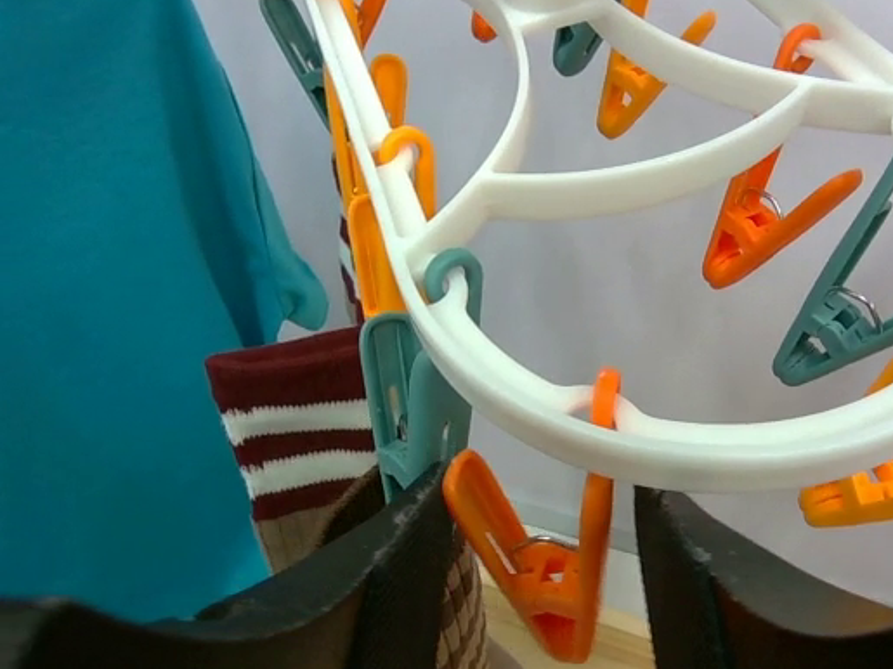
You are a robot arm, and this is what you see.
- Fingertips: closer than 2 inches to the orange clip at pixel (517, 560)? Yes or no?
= yes
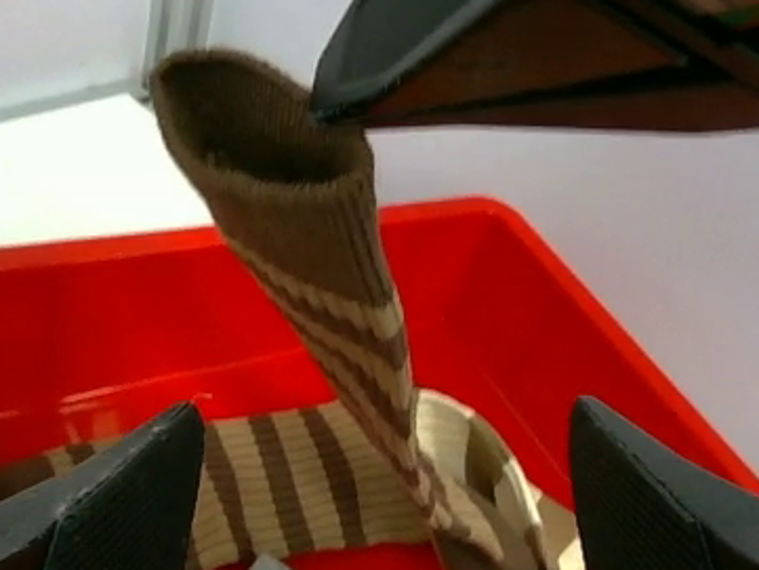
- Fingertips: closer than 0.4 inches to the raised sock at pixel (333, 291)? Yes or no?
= no
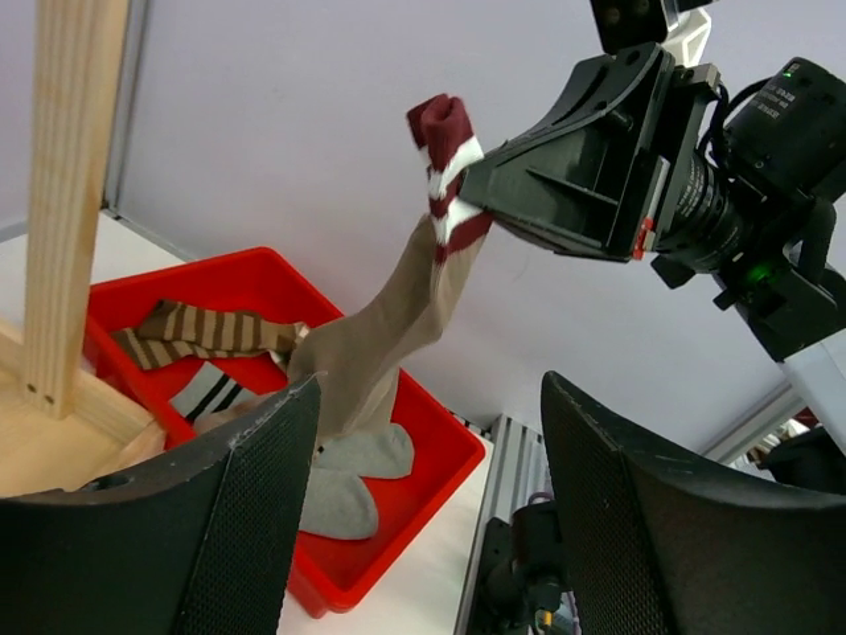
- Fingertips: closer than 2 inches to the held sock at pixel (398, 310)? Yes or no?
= no
